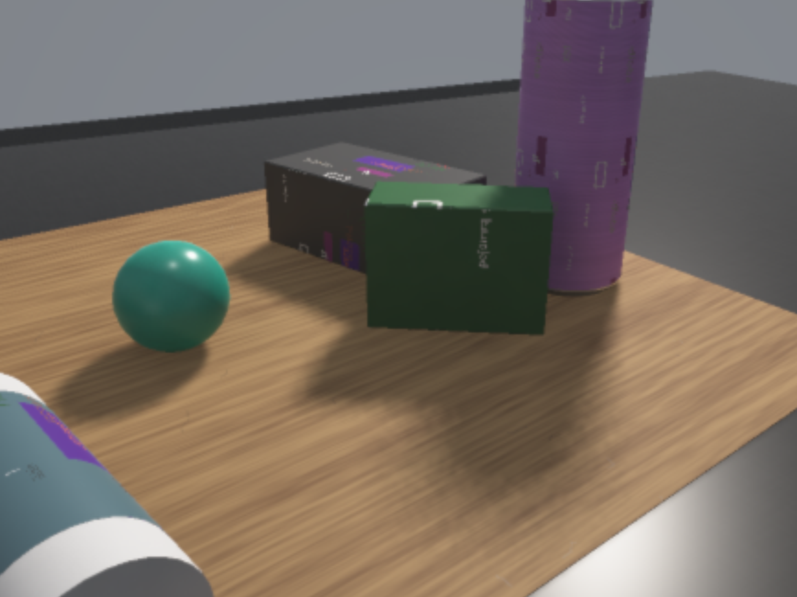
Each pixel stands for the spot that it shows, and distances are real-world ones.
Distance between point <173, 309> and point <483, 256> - 0.118 m
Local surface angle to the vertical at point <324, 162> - 90°
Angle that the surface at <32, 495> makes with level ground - 1°
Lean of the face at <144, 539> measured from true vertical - 54°
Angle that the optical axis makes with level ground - 25°
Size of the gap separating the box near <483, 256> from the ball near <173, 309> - 0.054 m
